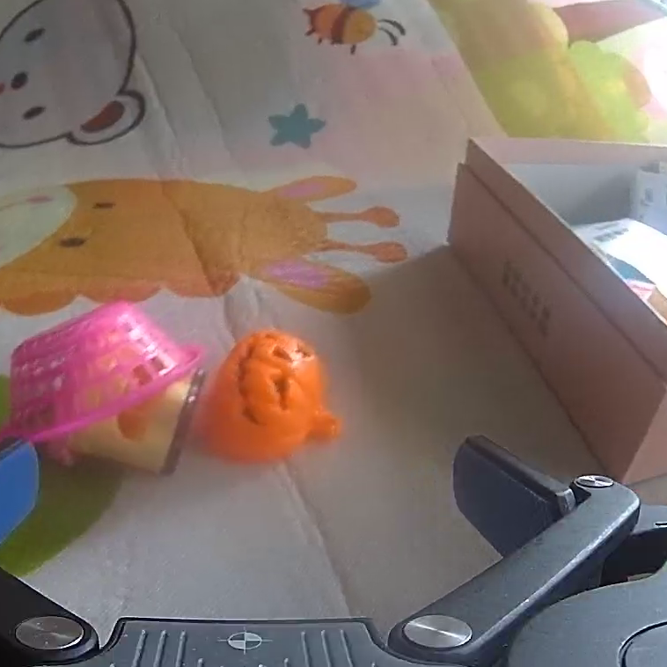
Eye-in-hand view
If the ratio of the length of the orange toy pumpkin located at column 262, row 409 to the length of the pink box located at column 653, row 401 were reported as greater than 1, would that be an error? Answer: yes
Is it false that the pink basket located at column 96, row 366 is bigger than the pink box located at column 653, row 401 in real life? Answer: yes
